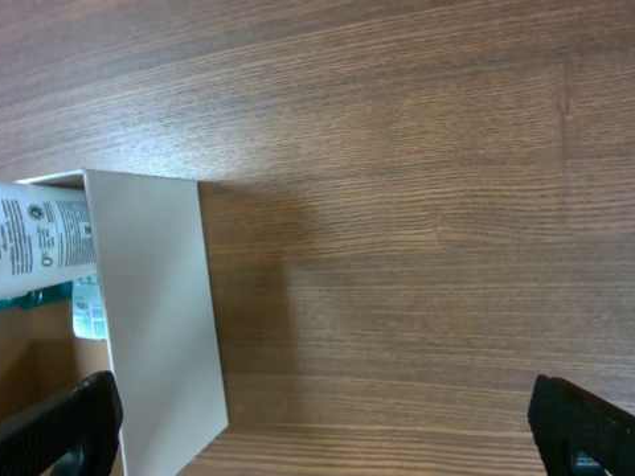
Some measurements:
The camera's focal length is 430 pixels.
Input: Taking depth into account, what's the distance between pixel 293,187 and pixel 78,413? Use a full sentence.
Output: The segment joining pixel 293,187 and pixel 78,413 has a length of 23.0 centimetres.
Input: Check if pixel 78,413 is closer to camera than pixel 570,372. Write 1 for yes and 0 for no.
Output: 1
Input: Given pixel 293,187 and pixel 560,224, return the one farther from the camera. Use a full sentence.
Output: Seen from the camera, of pixel 293,187 and pixel 560,224 the further one is pixel 293,187.
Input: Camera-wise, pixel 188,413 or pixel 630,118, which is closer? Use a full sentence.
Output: Of pixel 188,413 and pixel 630,118, nearest the camera position is pixel 630,118.
